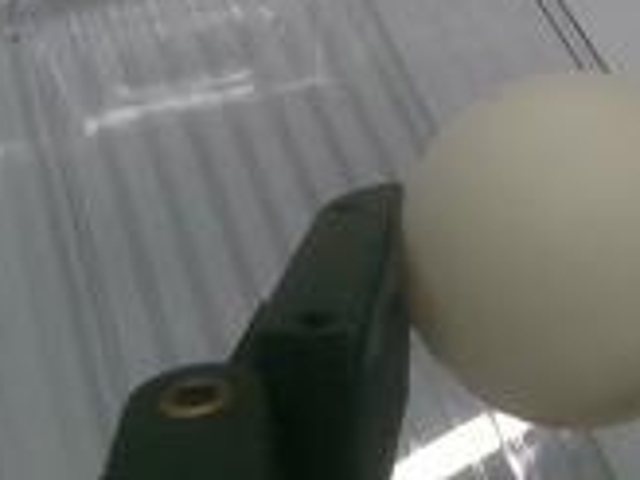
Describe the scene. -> A dark gripper finger reaches up from the bottom of the picture and sits against a smooth, off-white ball on the right. Behind them is a pale grey surface with parallel ridges. Shiny clear plastic catches the light at the upper left, and there are bright reflections near the bottom.
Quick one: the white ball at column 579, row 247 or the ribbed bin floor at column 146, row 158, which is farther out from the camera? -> The ribbed bin floor.
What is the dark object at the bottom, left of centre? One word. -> Gripper
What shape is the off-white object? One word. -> Round
